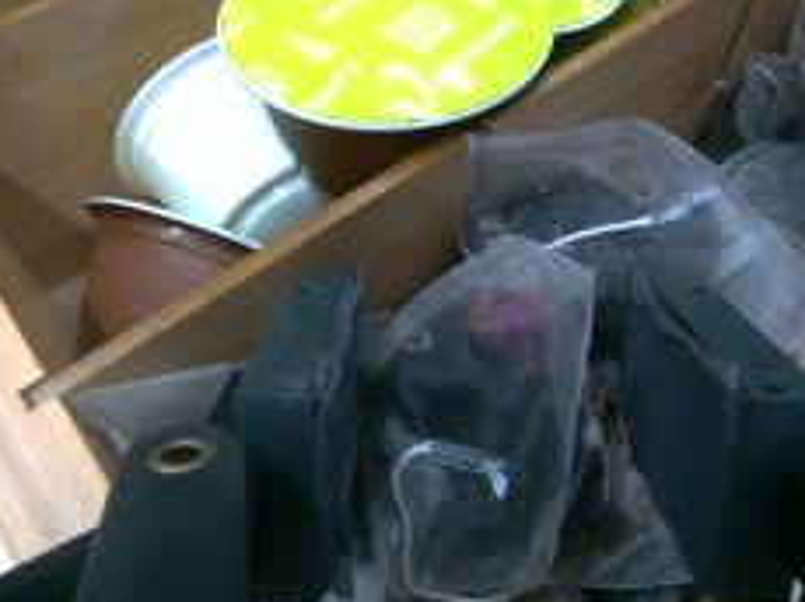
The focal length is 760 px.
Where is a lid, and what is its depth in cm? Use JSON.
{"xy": [383, 22], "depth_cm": 11.6}
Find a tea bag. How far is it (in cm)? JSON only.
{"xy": [481, 355], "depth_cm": 8.1}
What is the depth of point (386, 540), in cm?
8.2
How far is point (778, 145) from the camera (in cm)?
14.7
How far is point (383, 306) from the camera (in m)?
0.127
